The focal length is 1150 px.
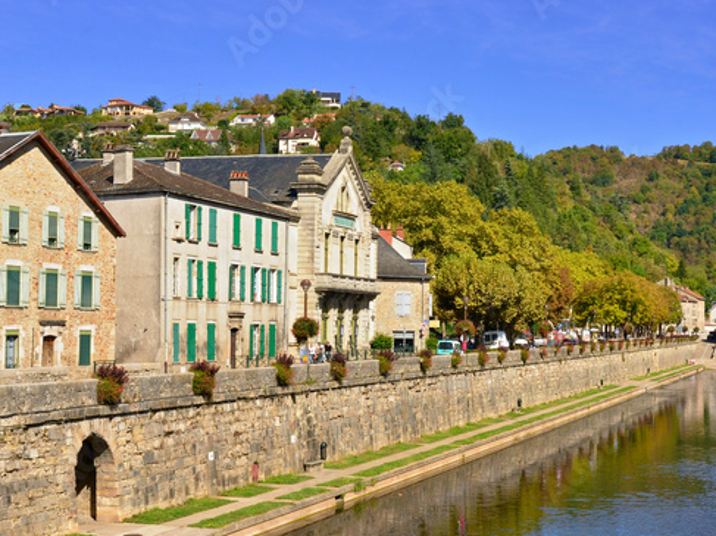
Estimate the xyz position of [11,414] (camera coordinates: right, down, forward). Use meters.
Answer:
(-7.34, 3.13, 25.26)

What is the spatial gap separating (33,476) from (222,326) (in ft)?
76.7

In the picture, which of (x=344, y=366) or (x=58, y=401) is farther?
(x=344, y=366)

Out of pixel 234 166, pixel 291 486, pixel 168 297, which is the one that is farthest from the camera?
pixel 234 166

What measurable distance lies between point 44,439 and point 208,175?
3685 centimetres

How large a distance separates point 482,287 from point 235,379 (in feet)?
148

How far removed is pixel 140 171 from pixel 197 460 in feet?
61.1

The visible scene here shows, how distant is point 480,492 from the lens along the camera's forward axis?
135 feet

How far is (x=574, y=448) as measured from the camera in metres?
56.1

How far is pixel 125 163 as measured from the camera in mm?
47043

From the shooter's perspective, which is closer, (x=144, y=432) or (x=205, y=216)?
(x=144, y=432)

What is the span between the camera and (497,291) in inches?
3086

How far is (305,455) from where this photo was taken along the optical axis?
3901 cm

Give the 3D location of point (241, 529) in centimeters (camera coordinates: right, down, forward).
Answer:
(-292, 663, 2954)

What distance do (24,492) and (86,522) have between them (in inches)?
141

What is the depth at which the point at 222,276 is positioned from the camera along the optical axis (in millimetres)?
49001

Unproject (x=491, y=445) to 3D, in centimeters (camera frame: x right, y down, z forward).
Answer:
(602, 801, 5147)

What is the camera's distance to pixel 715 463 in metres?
51.4

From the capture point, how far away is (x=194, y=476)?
32576 millimetres

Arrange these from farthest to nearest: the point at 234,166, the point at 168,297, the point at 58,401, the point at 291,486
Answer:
the point at 234,166
the point at 168,297
the point at 291,486
the point at 58,401

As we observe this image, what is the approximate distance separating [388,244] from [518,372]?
14.9 metres

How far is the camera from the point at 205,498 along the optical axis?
108 ft

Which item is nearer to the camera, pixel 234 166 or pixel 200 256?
pixel 200 256
